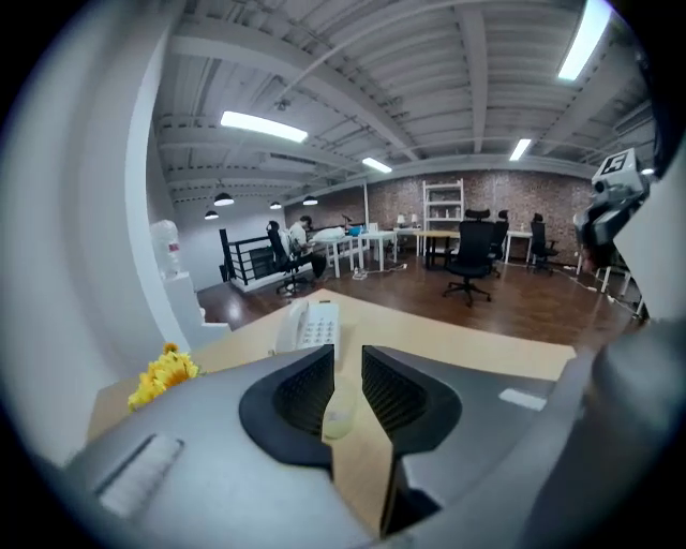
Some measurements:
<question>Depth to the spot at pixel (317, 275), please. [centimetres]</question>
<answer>296.1 cm from the camera.</answer>
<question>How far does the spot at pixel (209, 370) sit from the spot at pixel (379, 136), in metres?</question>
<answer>4.413 m</answer>
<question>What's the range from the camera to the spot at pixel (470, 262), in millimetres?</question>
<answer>I'd estimate 1835 mm.</answer>
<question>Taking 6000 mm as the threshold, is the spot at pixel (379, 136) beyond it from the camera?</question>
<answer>no</answer>
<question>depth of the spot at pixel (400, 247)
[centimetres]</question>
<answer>About 501.0 cm from the camera.</answer>
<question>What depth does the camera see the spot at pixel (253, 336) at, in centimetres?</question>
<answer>47.1 cm, roughly.</answer>
